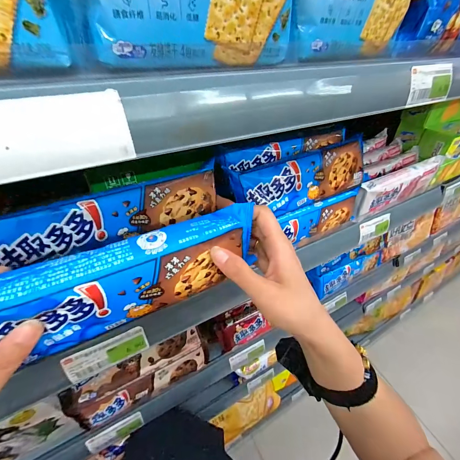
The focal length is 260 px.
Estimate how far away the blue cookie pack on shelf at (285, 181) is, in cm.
36.3
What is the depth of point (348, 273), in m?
0.602
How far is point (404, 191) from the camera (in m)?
0.455
